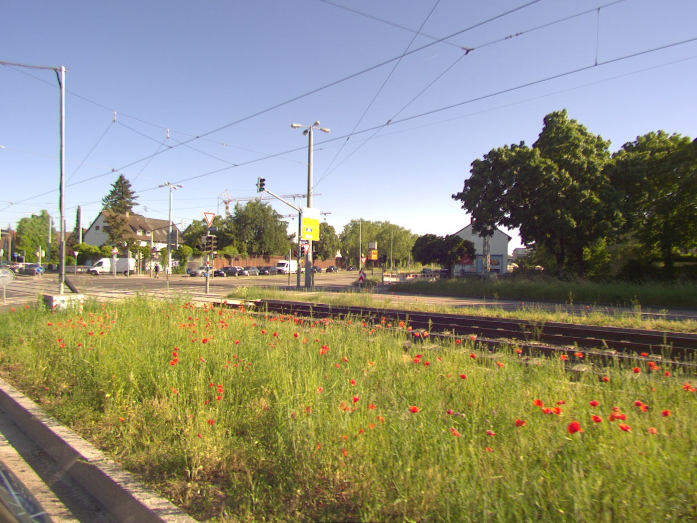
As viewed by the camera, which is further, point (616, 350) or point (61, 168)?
point (61, 168)

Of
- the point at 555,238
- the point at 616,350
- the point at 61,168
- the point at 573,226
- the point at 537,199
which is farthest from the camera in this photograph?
the point at 555,238

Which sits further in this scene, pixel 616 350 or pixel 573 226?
pixel 573 226

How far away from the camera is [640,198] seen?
33.3m

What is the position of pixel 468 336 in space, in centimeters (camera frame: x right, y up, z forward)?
(266, -160, 959)

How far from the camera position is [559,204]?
30.1 meters

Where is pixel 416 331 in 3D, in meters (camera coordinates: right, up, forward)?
(1.61, -1.61, 10.23)

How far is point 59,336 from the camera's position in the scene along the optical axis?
7462mm

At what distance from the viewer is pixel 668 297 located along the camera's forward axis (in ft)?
65.9

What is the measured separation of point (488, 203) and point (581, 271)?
1274cm

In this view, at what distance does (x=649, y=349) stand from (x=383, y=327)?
18.5 ft

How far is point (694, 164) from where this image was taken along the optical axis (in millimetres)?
32343

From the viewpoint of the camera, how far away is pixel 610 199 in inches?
1060

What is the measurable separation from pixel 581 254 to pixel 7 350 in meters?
37.5

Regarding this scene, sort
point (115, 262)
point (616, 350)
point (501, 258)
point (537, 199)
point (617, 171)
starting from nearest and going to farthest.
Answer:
point (616, 350) < point (537, 199) < point (617, 171) < point (115, 262) < point (501, 258)

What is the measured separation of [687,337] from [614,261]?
39.3 m

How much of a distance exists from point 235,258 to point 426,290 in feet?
180

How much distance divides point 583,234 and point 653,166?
496 inches

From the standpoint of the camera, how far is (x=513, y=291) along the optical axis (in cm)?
2574

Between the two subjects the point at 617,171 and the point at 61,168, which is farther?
the point at 617,171

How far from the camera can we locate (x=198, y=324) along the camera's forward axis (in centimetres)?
829

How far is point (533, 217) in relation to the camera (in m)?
30.5

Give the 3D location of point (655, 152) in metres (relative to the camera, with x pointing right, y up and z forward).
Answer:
(23.72, 8.16, 33.60)
